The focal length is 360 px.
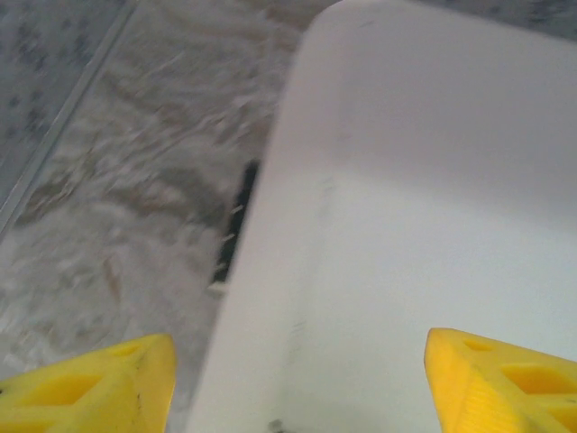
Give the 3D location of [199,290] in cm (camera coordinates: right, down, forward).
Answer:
(-8.8, 6.9, 33.4)

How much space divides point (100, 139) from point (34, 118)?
0.079m

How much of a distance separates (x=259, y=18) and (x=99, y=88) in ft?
0.703

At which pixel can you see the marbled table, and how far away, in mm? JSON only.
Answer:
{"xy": [108, 180], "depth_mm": 364}

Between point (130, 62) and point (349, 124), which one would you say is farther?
point (130, 62)

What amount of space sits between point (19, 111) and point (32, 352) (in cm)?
24.6

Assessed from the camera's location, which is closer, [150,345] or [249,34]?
[150,345]

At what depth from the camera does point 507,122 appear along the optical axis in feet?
0.560

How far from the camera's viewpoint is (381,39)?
0.602ft

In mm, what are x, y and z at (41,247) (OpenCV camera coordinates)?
(-241, 29, 336)

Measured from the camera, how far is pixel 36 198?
13.89 inches

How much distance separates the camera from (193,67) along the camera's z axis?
1.374ft

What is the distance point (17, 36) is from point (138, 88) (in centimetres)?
11.7

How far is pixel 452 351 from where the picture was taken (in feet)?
0.253

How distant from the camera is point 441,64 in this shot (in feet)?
0.587

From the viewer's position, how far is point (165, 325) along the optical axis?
32.1 cm

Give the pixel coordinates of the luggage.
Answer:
(433, 198)

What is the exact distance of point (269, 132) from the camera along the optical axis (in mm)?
396

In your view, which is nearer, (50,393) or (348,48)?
(50,393)
